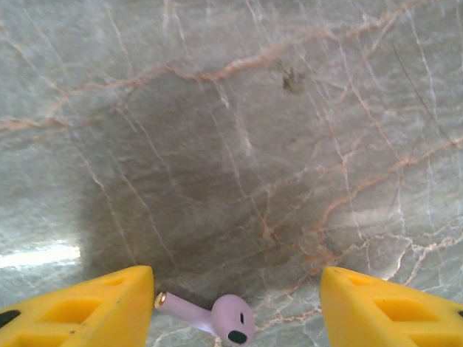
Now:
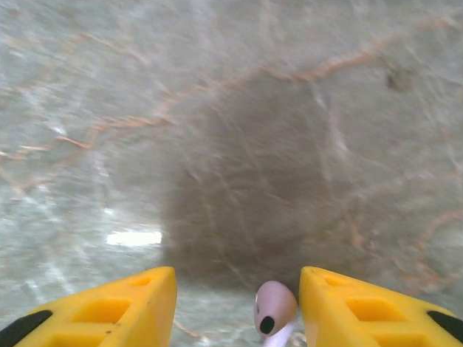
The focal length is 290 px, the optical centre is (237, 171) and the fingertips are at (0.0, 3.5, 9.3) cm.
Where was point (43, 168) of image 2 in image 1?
out of view
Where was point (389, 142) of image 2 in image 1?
[288, 140]
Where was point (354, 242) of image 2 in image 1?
[264, 234]
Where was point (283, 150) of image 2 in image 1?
[191, 151]
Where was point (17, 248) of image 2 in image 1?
out of view
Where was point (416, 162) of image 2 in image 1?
[311, 157]
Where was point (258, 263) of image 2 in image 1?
[173, 267]
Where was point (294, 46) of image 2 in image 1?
[196, 46]
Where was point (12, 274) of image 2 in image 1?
out of view
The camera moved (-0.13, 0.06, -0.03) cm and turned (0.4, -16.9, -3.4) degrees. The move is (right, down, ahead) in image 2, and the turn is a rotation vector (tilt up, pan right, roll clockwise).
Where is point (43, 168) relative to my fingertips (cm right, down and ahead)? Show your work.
Match in image 1: out of view, so can't triangulate
Estimated depth ~ 9.9 cm
Right of the camera = (x - centre x) * depth / focal length = (43 - 237) * 9.9 / 290 = -6.6 cm
Down from the camera = (y - centre y) * depth / focal length = (168 - 171) * 9.9 / 290 = -0.1 cm
From the fingertips = (right, down, depth) - fingertips = (-6.6, -0.1, 9.9) - (0.0, 3.5, 9.3) = (-6.6, -3.6, 0.6) cm
Would closing now pinch that exact spot? no
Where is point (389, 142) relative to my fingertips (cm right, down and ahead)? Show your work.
Match in image 1: (288, 140)
Lens distortion: small
Corrected for the turn = (288, 140) rotated by (-0.4, 16.9, 3.4) degrees = (386, 145)
Parallax in x = 386 - 389 = -3 px, too small to triangulate
Estimated depth ~ 8.2 cm
Right of the camera = (x - centre x) * depth / focal length = (389 - 237) * 8.2 / 290 = 4.3 cm
Down from the camera = (y - centre y) * depth / focal length = (142 - 171) * 8.2 / 290 = -0.8 cm
From the fingertips = (right, down, depth) - fingertips = (4.3, -0.8, 8.2) - (0.0, 3.5, 9.3) = (4.3, -4.3, -1.1) cm
Would closing now pinch that exact spot? no
